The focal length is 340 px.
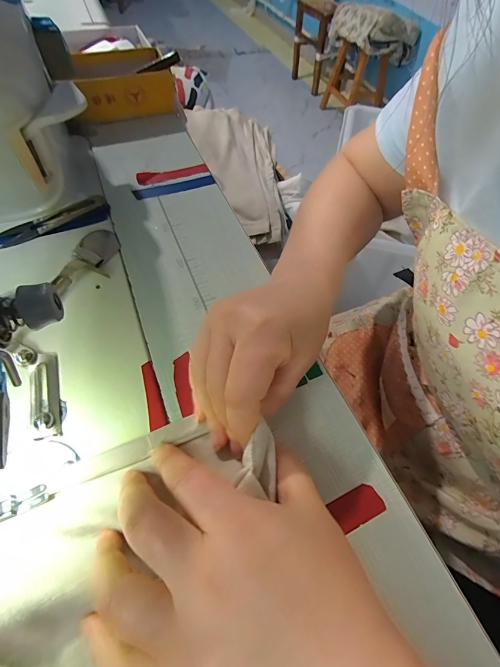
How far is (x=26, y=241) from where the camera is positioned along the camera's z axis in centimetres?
32.2

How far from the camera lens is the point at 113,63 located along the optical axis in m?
0.437

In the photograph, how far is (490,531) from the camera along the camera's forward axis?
0.914 ft

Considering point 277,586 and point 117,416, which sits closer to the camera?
point 277,586

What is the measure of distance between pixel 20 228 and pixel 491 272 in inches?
15.68

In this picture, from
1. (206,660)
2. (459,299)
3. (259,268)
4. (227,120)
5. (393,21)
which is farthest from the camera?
(393,21)

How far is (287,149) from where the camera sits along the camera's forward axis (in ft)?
5.709

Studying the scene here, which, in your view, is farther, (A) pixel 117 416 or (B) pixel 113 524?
(A) pixel 117 416

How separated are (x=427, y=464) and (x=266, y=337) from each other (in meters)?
0.250

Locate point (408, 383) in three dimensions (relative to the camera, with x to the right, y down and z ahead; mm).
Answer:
(174, 52, 364)

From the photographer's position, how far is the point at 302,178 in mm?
657

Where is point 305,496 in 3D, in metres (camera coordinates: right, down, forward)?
(0.030, 0.085, 0.187)

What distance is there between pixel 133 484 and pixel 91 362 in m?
0.107

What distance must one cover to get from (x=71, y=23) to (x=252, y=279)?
1.407 m

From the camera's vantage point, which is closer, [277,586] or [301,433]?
[277,586]

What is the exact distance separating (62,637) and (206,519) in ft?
0.304

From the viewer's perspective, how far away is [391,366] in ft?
1.291

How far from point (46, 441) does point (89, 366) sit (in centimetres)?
5.7

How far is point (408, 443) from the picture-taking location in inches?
13.84

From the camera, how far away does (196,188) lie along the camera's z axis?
1.193 feet

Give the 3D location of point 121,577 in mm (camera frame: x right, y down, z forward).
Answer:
(-58, 110, 170)

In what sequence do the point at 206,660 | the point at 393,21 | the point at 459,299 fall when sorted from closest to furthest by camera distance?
the point at 206,660 < the point at 459,299 < the point at 393,21

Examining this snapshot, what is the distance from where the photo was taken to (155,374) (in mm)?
258
